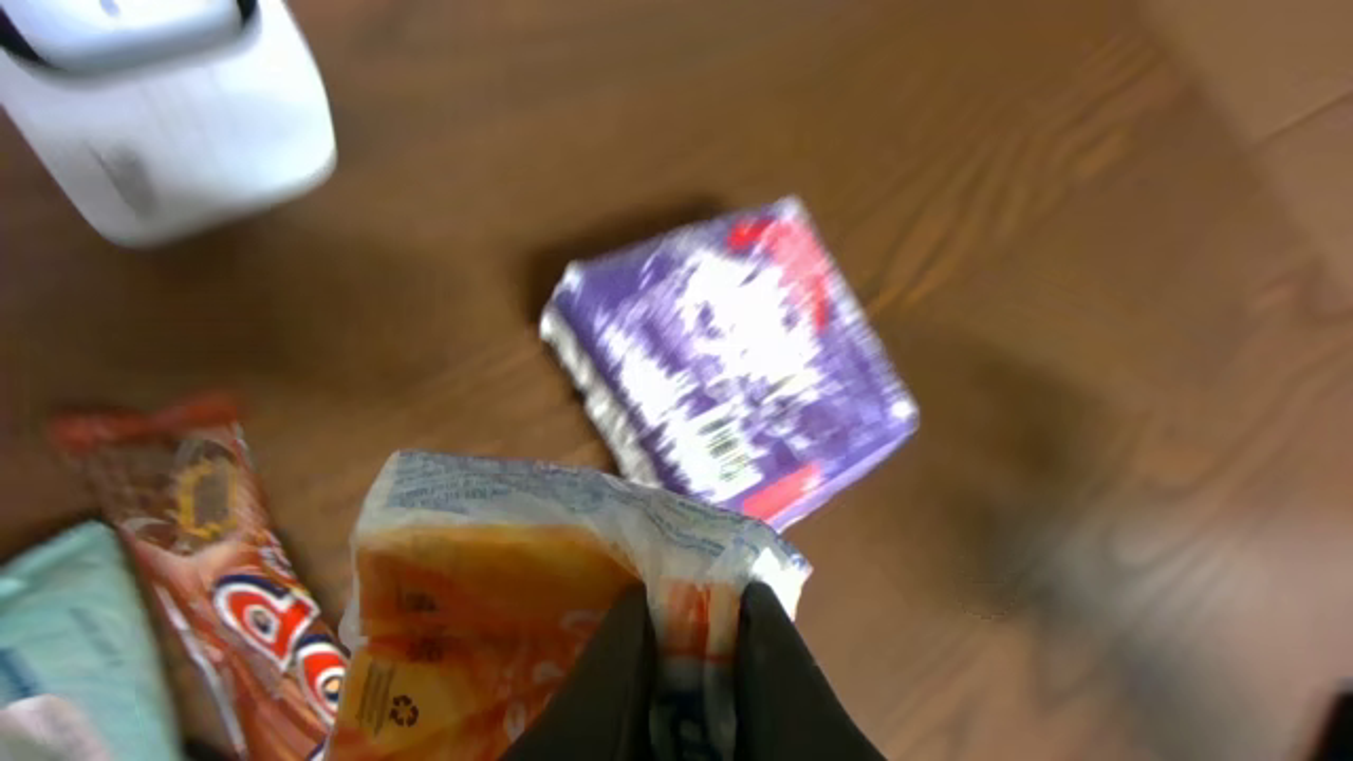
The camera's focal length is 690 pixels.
| the purple box near (x=707, y=330) width (real) (millimeters) | 127 |
| farther object (the orange packet near (x=161, y=461) | the teal packet near (x=77, y=641)) | orange packet |
| camera depth of the purple box near (x=707, y=330) (millimeters) | 272 |
| dist the teal packet near (x=77, y=641) to the orange packet near (x=161, y=461) (millimeters) | 58 |
